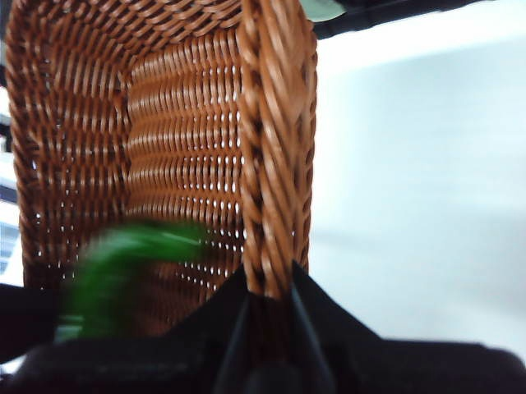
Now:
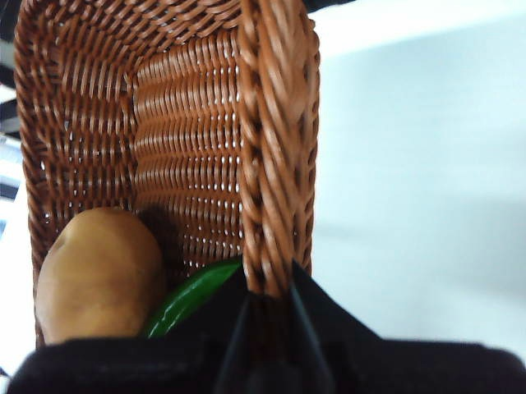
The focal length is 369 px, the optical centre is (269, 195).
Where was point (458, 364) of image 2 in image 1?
on the gripper
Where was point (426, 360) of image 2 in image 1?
on the gripper
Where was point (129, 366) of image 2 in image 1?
on the gripper
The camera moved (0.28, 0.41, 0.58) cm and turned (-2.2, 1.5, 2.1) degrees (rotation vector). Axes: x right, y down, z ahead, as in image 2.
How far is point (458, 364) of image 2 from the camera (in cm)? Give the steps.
Match in image 1: it moves with the camera, so can't triangulate
Depth by eye ≈ 5.5 cm
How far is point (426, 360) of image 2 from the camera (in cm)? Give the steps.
Match in image 1: it moves with the camera, so can't triangulate
Depth by eye ≈ 5.5 cm
